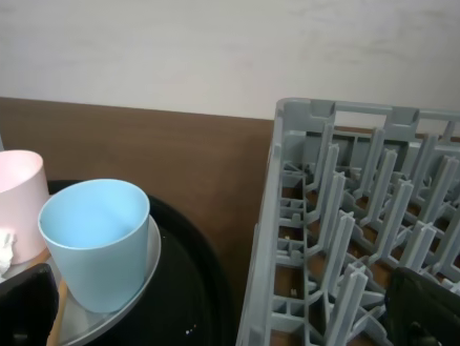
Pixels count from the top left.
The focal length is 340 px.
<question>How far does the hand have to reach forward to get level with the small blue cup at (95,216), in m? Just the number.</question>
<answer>0.160</answer>
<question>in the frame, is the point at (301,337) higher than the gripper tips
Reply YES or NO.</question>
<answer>NO</answer>
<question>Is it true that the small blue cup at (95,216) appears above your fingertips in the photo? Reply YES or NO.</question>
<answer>YES</answer>
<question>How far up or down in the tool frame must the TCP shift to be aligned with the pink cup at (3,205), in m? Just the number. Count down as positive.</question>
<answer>0.074</answer>
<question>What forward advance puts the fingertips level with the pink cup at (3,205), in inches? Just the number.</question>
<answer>6.1</answer>
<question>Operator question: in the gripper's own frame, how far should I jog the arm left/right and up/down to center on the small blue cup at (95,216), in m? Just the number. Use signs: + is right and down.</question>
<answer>(-0.100, 0.087)</answer>
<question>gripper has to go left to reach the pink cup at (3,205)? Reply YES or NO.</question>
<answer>YES</answer>
